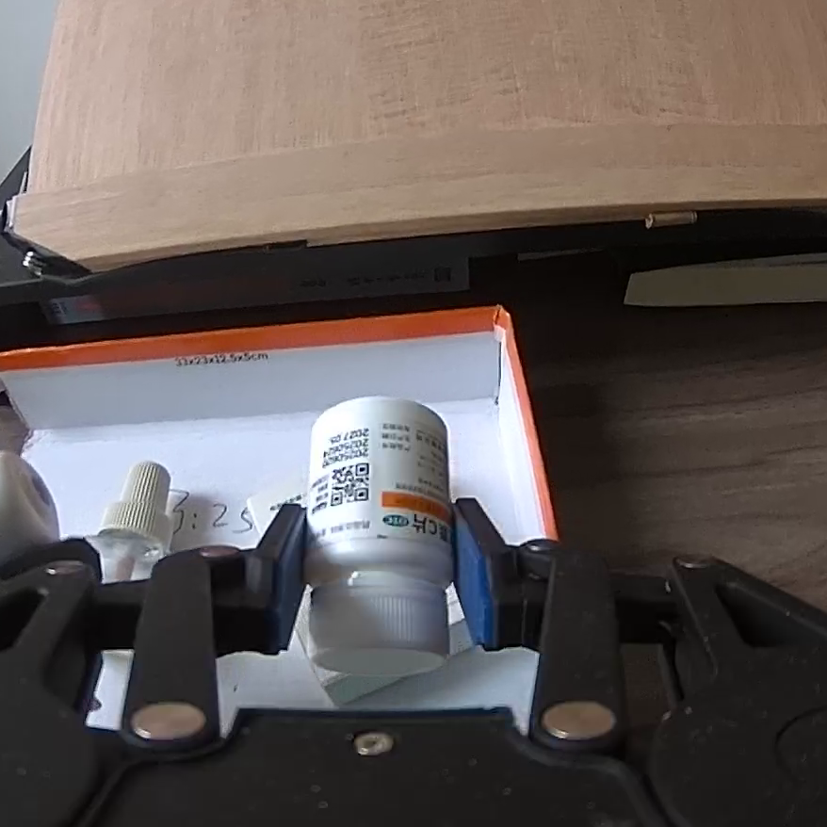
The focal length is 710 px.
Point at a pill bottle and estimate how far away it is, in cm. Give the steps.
Location: (377, 473)
Opposite edges: (379, 397), (379, 675)
Span in pixels = 675 - 397 = 278 px
Physical span: about 5.4 cm
Depth = focal length * physical span / span in pixels = 710 * 5.4 / 278 = 13.8 cm
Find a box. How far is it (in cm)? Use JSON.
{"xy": [225, 410], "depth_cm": 29.6}
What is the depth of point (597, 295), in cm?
33.4
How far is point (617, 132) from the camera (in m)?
0.25
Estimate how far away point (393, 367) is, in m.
0.28
